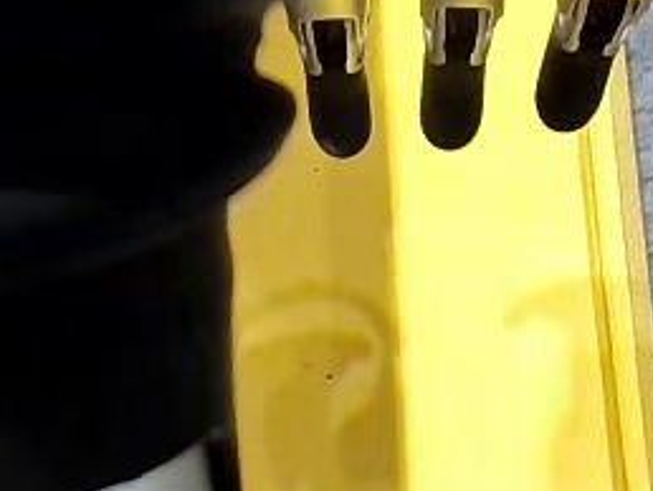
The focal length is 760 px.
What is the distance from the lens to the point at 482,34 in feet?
0.446

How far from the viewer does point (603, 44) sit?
129 millimetres

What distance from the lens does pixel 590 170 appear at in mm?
419

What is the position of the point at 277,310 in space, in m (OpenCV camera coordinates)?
(-0.032, 0.040, 0.475)

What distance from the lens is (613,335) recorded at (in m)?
0.410

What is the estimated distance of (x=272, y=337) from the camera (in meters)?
0.474

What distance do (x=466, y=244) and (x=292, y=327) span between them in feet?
0.388

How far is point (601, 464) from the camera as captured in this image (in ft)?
1.287

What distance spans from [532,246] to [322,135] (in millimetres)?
293

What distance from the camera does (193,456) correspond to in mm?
72

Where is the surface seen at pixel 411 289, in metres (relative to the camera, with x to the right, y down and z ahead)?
(0.049, 0.027, 0.451)

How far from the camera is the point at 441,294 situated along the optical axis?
1.459ft

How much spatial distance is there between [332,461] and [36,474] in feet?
1.307

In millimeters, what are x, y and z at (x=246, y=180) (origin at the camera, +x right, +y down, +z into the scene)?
(-7, -5, 64)

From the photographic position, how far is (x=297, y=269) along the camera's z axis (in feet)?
1.553
